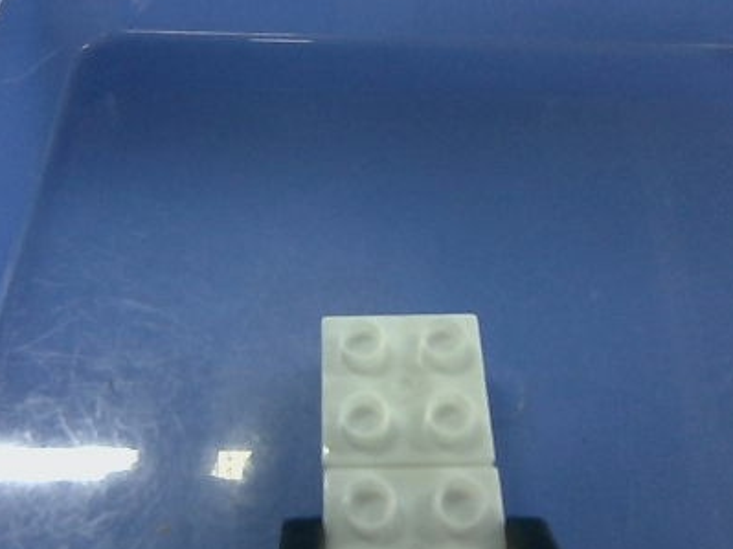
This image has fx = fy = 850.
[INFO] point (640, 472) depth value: 7 in.
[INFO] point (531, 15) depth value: 10 in.
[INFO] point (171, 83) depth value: 9 in.
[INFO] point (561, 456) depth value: 7 in.
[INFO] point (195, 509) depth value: 7 in.
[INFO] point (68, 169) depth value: 9 in.
